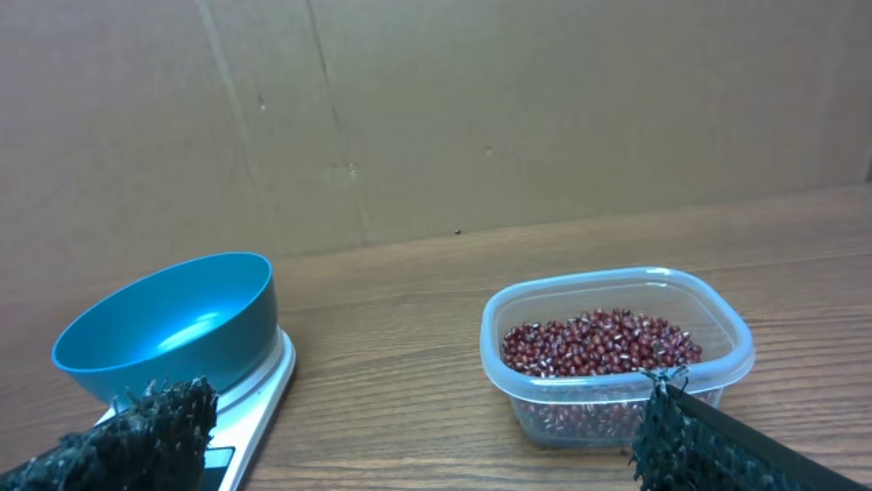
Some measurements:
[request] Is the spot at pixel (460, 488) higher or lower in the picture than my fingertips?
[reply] In the picture, the spot at pixel (460, 488) appears lower than the fingertips.
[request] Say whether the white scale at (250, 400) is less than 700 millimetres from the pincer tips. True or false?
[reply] true
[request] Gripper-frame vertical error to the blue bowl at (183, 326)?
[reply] The up/down move of the end effector in its own frame that lines it up with the blue bowl at (183, 326) is 183 millimetres down.
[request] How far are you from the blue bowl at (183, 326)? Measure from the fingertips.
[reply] Close to 420 millimetres.
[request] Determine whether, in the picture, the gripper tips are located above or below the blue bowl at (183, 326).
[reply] The gripper tips appear below the blue bowl at (183, 326) in the picture.
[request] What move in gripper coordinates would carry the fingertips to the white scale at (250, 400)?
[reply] It's 149 millimetres to the left, 193 millimetres down and 199 millimetres forward in the gripper's frame.
